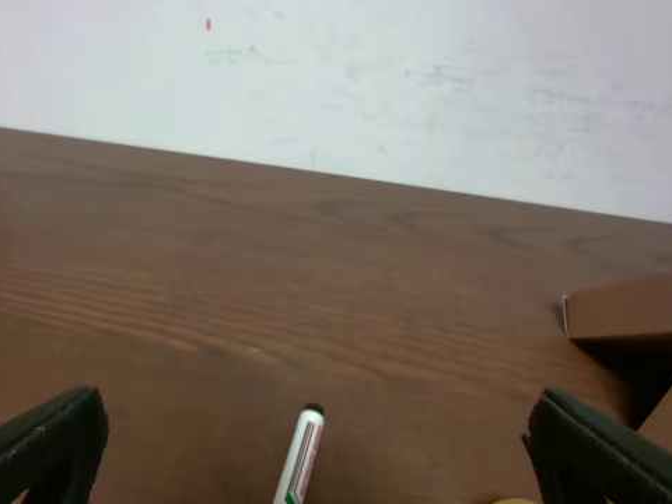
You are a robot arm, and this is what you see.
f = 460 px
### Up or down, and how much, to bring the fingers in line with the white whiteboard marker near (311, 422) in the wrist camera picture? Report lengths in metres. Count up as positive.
-0.137

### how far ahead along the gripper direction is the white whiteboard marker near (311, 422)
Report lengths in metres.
0.127

